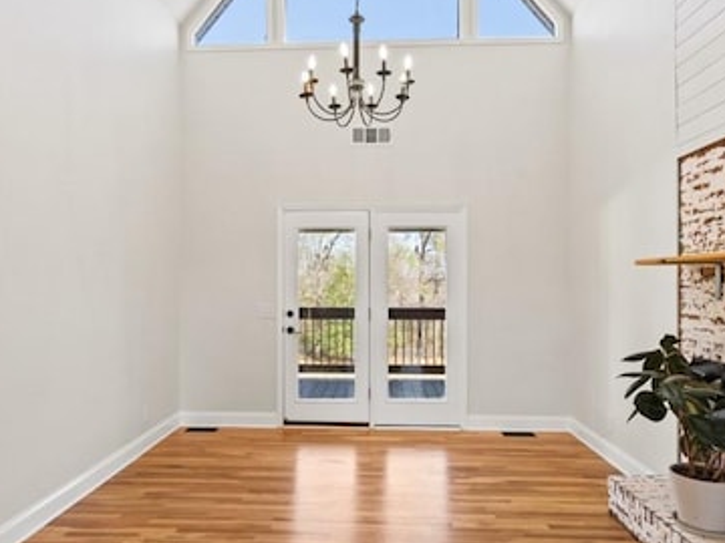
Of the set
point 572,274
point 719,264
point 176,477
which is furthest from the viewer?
point 572,274

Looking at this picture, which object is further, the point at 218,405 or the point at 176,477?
the point at 218,405

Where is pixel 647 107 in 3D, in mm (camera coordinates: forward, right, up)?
(4239, 1910, 1093)

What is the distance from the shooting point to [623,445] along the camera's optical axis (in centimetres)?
451

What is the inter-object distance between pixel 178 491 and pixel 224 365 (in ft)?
6.63

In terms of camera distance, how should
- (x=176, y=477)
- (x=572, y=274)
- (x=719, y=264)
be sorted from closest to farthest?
(x=719, y=264)
(x=176, y=477)
(x=572, y=274)

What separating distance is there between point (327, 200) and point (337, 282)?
795mm

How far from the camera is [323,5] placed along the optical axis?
6089 mm

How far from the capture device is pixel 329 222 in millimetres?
5965

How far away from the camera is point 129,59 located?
15.7 feet

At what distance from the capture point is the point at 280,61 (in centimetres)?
598

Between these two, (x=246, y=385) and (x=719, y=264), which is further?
(x=246, y=385)

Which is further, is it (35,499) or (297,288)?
(297,288)

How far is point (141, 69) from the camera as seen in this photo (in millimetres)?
5010

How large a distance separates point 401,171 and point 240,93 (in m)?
1.72

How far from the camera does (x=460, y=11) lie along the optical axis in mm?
6004

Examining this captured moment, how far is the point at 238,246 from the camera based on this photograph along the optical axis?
5.94 m

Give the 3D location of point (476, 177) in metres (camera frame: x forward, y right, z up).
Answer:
(5.88, 1.07, 0.87)

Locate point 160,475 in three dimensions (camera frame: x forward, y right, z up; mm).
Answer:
(4292, -1444, -1461)

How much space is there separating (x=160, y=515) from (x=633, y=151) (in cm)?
396

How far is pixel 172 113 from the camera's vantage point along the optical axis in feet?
18.7

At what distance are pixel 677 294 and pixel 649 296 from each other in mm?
411

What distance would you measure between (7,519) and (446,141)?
4599mm
